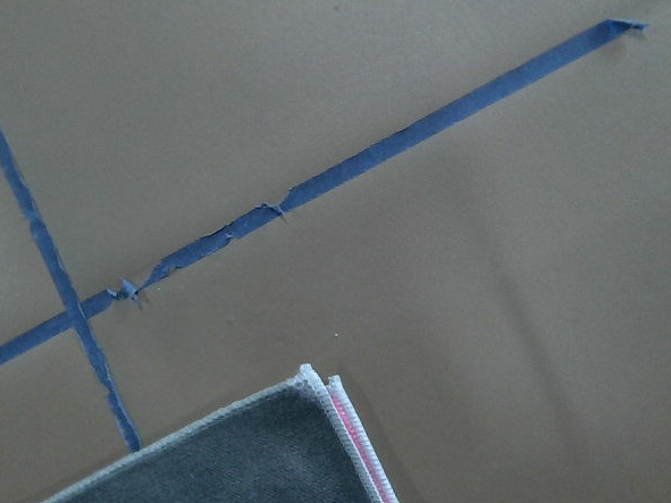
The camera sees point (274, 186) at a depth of 10.8 inches.
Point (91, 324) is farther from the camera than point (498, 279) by 1.6 inches.
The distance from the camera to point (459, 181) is 10.2 inches.
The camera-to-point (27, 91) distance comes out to 11.9 inches.
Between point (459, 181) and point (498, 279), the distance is 2.0 inches.
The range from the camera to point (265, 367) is 10.9 inches.
